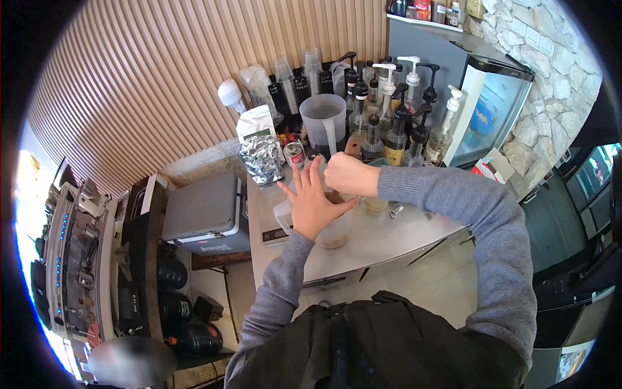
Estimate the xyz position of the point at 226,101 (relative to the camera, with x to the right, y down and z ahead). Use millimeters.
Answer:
(-353, -362, 616)

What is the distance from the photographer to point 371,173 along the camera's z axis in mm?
333

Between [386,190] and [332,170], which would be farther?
[332,170]

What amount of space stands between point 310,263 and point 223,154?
2.450ft

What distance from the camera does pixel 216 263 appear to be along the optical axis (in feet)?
3.79

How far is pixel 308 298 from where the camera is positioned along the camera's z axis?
52.64 inches

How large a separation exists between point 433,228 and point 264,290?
0.62 metres

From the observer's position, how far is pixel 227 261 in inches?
45.11

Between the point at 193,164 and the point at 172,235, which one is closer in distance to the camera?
the point at 172,235

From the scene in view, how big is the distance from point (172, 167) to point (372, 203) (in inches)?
45.18

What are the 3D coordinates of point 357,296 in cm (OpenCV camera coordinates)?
(27.7, 76.0, 140.1)

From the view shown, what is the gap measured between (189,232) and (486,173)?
4.020 ft

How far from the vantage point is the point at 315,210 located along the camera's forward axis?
0.38m

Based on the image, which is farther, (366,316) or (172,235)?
(172,235)

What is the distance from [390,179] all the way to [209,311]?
5.073 feet

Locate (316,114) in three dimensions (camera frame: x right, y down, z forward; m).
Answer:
(-0.021, -0.308, 0.685)

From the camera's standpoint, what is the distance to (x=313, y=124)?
2.150 feet

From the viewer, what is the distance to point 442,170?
10.44 inches

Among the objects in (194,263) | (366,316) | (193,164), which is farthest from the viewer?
(194,263)

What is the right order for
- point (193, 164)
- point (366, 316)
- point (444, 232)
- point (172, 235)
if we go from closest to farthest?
point (366, 316) → point (444, 232) → point (172, 235) → point (193, 164)

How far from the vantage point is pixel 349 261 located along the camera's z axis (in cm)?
77.9

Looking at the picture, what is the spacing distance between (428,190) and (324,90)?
2.283 feet

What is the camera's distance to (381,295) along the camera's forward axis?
0.45m
